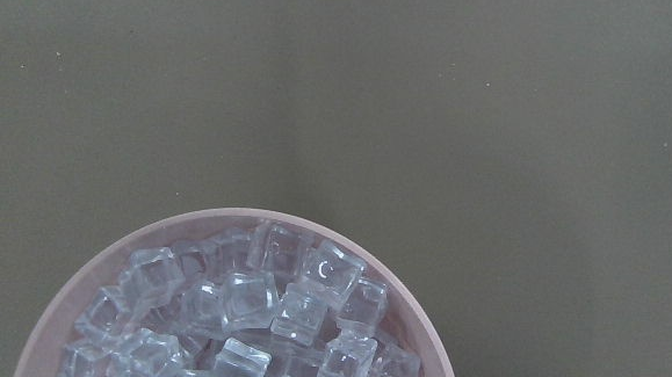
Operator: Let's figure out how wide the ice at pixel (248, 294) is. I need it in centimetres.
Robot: 2.6 centimetres
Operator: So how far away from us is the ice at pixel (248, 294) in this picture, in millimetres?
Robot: 263 millimetres
